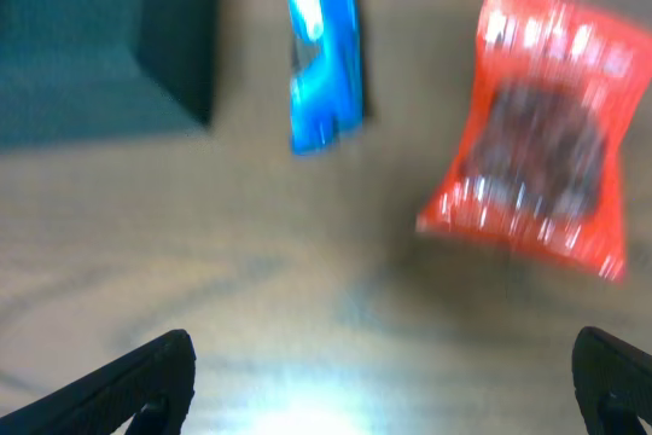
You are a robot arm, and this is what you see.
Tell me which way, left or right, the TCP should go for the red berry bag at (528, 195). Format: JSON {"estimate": "right"}
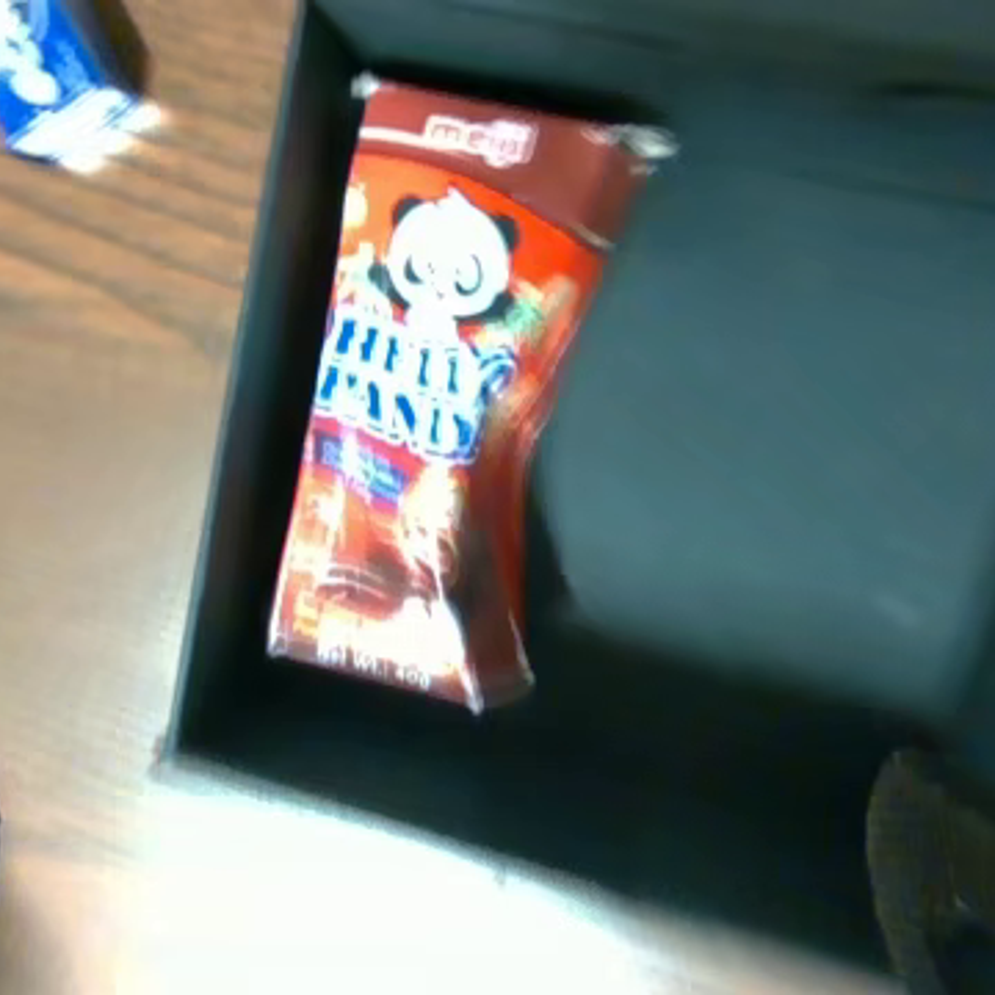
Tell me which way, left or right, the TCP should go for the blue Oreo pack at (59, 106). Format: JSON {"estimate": "left"}
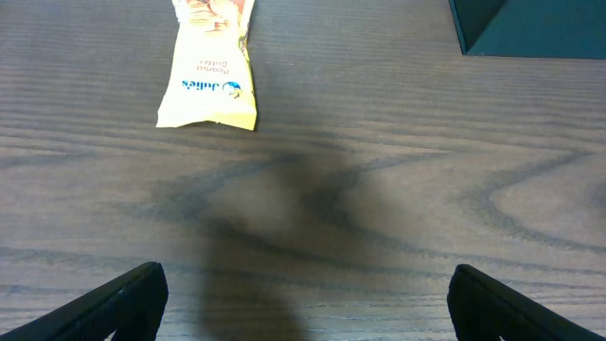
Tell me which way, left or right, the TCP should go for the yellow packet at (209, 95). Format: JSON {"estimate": "left"}
